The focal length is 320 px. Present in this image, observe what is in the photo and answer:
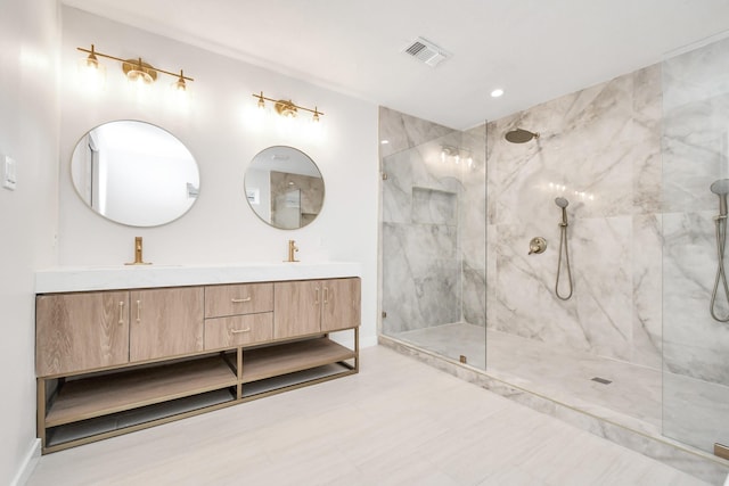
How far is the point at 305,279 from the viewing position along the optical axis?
2412 mm

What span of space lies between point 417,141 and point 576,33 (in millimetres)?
1761

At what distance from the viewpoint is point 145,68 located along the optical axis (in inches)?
85.4

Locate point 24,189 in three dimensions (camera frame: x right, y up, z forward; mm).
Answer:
(-1470, 231, 1385)

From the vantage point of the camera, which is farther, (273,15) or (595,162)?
(595,162)

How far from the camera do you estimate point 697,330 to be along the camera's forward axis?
70.7 inches

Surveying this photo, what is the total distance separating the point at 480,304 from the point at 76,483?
9.12 ft

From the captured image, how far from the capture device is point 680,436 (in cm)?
155

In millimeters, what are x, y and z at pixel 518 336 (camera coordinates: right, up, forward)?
(1679, -1016, 3484)

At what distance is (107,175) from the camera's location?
2125 mm

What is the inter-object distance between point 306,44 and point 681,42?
108 inches

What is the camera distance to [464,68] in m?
2.74

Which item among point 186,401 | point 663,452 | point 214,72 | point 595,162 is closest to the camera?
point 663,452

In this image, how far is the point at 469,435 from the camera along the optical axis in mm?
1753

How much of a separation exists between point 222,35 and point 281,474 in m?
2.78

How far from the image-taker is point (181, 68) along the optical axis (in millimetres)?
2359

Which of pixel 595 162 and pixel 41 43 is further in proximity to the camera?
pixel 595 162

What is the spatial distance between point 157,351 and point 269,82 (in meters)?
2.21

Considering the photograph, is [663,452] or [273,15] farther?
[273,15]

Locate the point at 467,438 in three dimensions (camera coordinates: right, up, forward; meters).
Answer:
(0.55, -1.05, 1.72)

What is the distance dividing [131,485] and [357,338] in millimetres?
1595

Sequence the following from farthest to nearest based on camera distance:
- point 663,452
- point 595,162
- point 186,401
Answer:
point 595,162, point 186,401, point 663,452

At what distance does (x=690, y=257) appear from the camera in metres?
1.75
